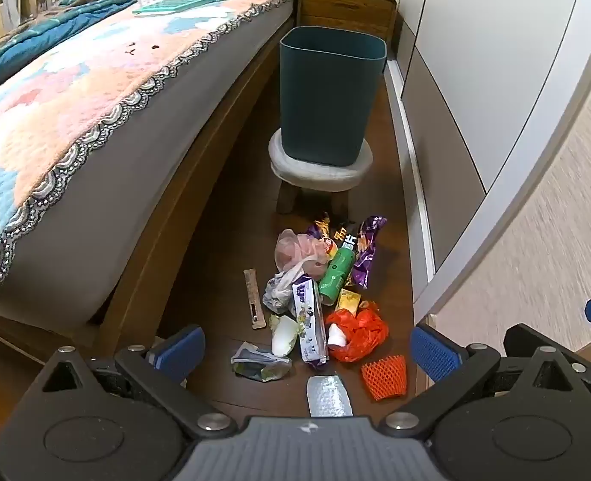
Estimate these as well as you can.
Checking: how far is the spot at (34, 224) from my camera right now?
240 mm from the camera.
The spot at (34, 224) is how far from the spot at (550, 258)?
I get 557 mm.
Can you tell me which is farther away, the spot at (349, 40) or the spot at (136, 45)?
The more distant is the spot at (349, 40).
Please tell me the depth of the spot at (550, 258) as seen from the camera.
It's 280 mm away.
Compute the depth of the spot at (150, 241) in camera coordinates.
It's about 466 mm away.
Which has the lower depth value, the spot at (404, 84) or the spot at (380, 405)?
That would be the spot at (380, 405).
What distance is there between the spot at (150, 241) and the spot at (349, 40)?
That's roughly 636 mm.
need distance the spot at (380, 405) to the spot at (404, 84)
I get 1124 mm.
